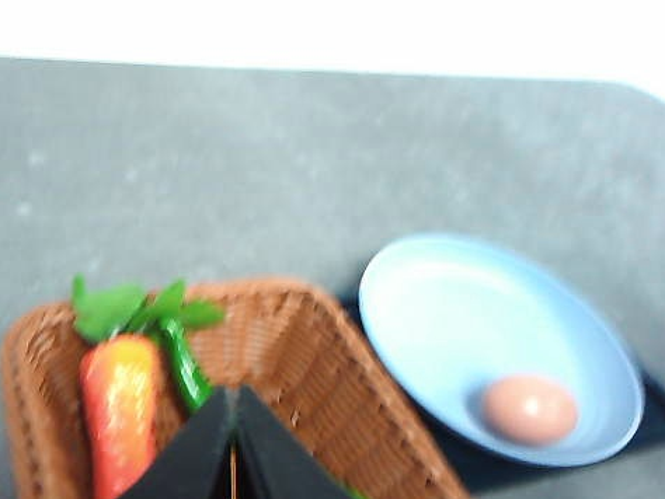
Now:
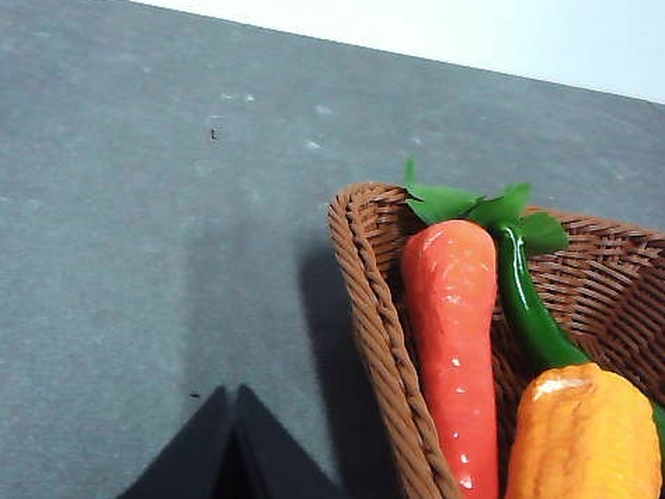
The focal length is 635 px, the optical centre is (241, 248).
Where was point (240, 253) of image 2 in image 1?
out of view
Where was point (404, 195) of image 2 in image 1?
[73, 315]
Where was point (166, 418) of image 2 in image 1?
out of view
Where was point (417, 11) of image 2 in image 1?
[124, 21]
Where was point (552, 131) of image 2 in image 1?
[260, 130]
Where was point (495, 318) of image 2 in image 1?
[174, 399]
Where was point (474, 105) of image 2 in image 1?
[190, 115]
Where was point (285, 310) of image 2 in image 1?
out of view
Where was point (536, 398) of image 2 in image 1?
out of view
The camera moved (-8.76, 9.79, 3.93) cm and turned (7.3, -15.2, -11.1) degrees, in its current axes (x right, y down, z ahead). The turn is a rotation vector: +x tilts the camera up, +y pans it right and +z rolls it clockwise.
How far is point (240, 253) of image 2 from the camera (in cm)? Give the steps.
Same point in image 1: out of view, so can't triangulate
Depth ≈ 36.3 cm
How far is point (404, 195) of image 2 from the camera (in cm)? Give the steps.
Same point in image 1: (73, 315)
Lens distortion: small
With the camera's turn undone = (73, 315) rotated by (-7.3, 15.2, 11.1) degrees = (226, 377)
Disparity in y = 377 - 195 = 182 px
Pixels from centre = 377 - 248 = 129 px
Depth = (focal length · move down - pixels from centre · move ahead) / disparity = (635 · 9.79 - 129 · 3.93) / 182 = (6216.65 - 506.97) / 182 = 5709.68 / 182 = 31.4 cm
